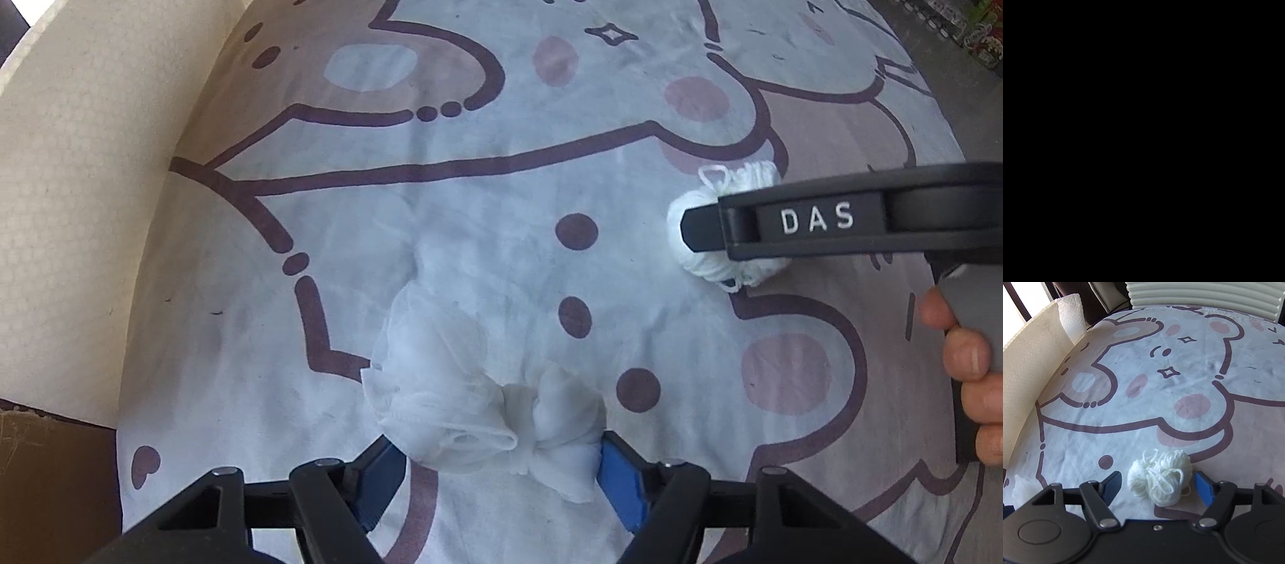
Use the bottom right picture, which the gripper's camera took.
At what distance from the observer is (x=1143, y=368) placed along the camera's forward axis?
0.933 feet

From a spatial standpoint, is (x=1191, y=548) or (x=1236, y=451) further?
(x=1236, y=451)

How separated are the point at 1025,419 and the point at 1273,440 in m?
0.483

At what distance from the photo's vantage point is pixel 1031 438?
0.944 ft

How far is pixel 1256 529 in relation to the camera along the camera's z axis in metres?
0.041

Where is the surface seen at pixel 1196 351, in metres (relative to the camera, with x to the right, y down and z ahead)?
(0.092, -0.131, 0.278)

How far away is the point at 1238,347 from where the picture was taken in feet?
0.870

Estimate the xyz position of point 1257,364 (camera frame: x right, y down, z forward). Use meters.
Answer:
(0.196, -0.107, 0.237)

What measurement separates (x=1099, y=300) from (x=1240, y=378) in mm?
459

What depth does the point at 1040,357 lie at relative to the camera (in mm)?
327

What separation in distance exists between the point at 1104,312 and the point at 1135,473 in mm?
515

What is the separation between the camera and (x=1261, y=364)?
23.5cm

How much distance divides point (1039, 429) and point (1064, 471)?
0.125m

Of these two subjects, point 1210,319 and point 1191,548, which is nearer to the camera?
point 1191,548

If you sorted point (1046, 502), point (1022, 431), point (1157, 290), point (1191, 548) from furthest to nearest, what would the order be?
point (1157, 290) → point (1022, 431) → point (1046, 502) → point (1191, 548)

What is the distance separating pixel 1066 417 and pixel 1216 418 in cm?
24.3

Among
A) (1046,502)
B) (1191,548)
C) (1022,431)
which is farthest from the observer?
(1022,431)

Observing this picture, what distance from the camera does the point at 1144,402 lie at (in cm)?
24.8

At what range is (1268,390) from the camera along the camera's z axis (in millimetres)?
209

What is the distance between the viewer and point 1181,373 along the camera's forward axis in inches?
10.18

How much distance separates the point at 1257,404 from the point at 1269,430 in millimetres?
44

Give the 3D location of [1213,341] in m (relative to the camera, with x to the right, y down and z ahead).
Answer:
(0.132, -0.164, 0.285)

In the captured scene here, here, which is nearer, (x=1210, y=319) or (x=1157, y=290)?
(x=1210, y=319)
